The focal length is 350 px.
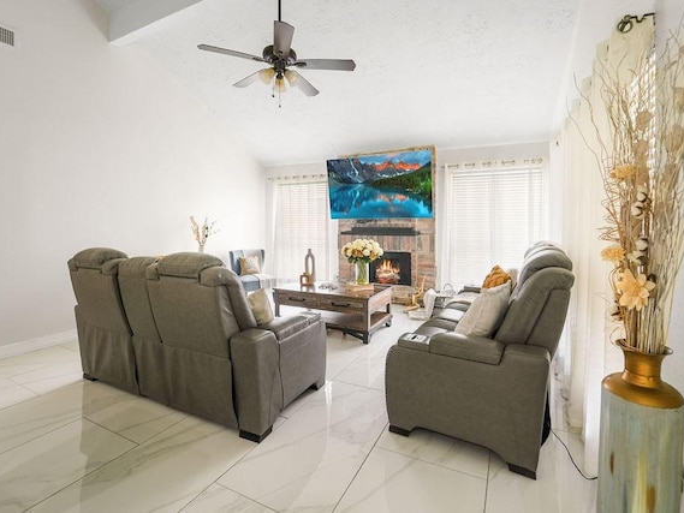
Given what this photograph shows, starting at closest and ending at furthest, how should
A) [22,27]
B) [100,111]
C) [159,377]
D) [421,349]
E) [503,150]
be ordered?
[421,349], [159,377], [22,27], [100,111], [503,150]

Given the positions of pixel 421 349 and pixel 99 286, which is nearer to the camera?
pixel 421 349

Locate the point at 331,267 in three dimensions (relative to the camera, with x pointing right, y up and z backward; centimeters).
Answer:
(-21, -21, -683)

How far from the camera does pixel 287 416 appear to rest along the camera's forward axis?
2.47m

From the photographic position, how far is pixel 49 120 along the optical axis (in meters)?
3.90

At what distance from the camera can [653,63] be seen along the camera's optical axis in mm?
1450

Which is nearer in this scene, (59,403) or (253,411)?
(253,411)

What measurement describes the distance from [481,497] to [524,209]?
15.2 ft

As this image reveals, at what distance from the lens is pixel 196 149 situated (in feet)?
19.0

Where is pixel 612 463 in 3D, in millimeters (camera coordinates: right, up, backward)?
(873, -667, -1122)

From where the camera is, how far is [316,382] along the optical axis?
281 centimetres

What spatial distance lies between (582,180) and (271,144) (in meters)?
5.38

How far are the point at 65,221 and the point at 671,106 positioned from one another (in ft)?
17.1

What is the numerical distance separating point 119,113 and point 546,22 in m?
5.08

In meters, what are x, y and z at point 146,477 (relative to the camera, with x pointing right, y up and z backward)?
(-1.05, -1.19, -1.86)

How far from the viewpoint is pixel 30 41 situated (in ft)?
12.1

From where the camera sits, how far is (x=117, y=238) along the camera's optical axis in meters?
4.65

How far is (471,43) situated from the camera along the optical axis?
373 cm

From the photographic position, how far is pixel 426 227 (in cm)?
594

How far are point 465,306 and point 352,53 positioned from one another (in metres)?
3.20

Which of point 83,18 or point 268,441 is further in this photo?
point 83,18

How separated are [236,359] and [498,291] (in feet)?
5.57

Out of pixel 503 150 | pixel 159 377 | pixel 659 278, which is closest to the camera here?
pixel 659 278
